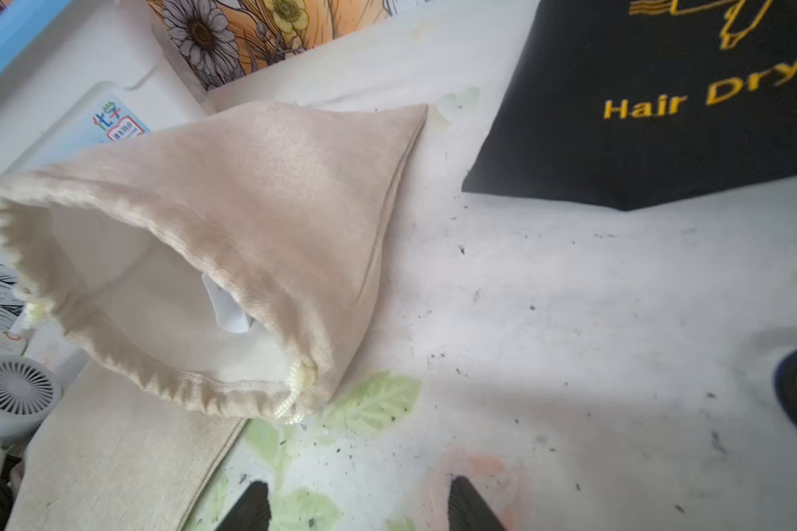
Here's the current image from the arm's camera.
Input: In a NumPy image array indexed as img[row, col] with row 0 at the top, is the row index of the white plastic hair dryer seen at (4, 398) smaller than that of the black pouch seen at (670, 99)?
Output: no
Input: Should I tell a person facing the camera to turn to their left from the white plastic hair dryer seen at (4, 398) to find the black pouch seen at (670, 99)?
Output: yes
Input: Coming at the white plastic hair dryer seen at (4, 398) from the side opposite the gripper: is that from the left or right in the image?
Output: left
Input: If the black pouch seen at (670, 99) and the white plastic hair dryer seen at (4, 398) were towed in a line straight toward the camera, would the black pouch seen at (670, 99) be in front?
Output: yes
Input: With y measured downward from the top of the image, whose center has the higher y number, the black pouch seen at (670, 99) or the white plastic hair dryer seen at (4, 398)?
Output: the white plastic hair dryer
